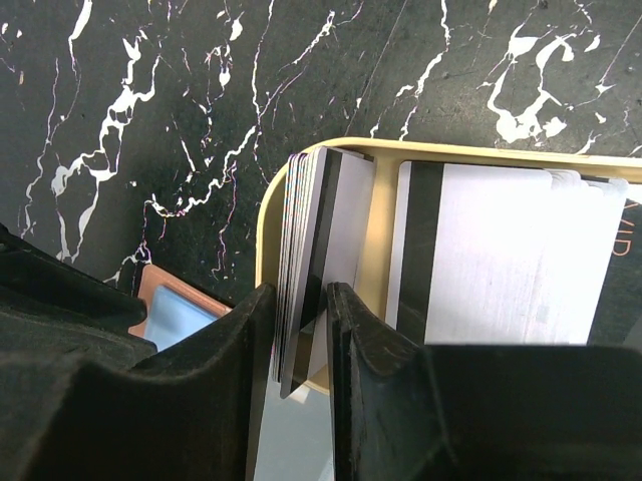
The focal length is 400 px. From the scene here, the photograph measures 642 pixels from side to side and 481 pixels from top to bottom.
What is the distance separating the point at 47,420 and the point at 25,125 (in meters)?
0.279

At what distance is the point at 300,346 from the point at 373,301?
1.94 inches

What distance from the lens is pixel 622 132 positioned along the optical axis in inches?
5.74

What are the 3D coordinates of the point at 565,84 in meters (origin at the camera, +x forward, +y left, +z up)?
(0.148, -0.093, 0.061)

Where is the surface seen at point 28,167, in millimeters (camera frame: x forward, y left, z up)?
(247, 186, 48)

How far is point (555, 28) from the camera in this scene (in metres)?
0.146

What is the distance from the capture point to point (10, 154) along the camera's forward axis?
0.250 metres

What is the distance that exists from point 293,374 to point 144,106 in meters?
0.162

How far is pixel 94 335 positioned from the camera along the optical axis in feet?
0.570

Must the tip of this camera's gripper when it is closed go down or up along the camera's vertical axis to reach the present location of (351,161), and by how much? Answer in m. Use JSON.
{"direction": "up", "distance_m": 0.048}

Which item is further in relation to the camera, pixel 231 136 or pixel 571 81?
pixel 231 136

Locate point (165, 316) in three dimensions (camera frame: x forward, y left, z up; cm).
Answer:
(22.0, 8.8, -4.0)

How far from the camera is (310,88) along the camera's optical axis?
0.180 m

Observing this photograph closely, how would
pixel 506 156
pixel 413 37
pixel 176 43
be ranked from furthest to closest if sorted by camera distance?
pixel 176 43 → pixel 413 37 → pixel 506 156

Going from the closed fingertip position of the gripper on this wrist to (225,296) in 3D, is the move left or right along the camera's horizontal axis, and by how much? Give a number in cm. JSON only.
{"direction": "left", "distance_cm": 4.5}

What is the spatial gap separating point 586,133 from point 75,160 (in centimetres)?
26.2

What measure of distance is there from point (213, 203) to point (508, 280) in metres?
0.146

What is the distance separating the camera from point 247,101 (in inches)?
7.51

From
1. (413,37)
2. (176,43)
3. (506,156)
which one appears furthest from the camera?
(176,43)

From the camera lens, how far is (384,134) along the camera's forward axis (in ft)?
0.570

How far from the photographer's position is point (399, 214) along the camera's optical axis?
16.2cm

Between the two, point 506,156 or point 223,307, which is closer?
point 506,156

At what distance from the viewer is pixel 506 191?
5.54 inches

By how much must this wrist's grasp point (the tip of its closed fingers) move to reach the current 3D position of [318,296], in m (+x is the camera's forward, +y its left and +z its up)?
(0.004, -0.007, -0.003)

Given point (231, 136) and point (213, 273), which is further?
point (213, 273)

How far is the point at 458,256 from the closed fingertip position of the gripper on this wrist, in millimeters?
63

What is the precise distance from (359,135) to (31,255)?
17.2cm
